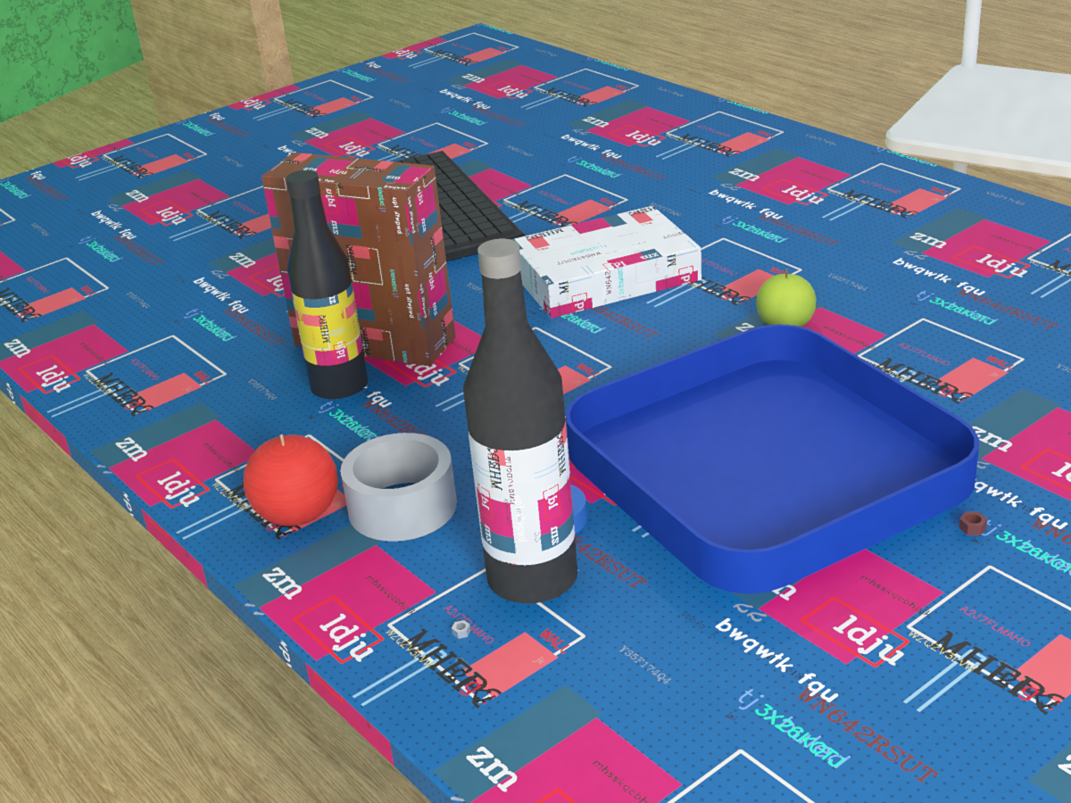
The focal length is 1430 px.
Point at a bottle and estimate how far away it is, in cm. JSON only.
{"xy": [323, 296], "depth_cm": 138.8}
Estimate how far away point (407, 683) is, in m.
1.089
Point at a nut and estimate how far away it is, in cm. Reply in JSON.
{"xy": [973, 523], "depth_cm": 119.8}
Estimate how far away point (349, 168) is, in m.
1.442
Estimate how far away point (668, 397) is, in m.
1.397
